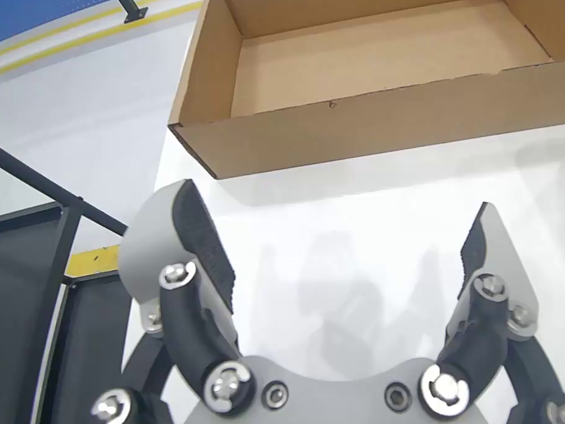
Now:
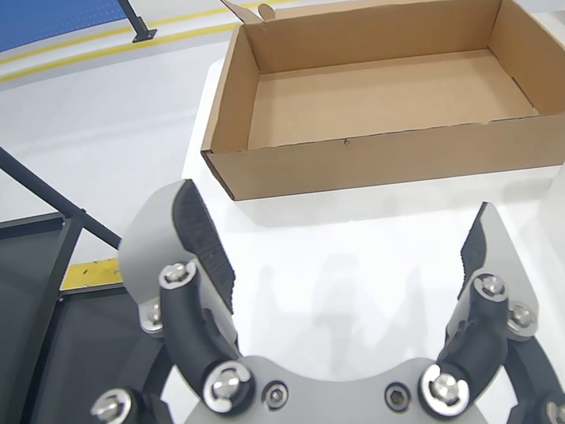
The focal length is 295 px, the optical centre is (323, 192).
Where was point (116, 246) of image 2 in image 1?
[121, 233]
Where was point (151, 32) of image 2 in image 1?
[142, 10]
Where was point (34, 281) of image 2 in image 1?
[37, 272]
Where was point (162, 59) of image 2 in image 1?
[154, 38]
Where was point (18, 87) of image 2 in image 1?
[15, 79]
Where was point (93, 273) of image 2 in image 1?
[104, 259]
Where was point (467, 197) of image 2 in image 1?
[476, 163]
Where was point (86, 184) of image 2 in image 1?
[89, 172]
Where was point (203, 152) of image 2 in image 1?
[171, 126]
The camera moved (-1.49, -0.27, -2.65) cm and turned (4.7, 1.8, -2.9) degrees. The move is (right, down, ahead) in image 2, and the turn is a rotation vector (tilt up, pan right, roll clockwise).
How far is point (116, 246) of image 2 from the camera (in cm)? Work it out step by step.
In image 1: (121, 233)
Lens distortion: too large to triangulate
Depth by eye ~ 58.2 cm
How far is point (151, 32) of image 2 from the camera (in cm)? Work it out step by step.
In image 1: (142, 10)
Lens distortion: too large to triangulate
Depth by eye ~ 161.2 cm
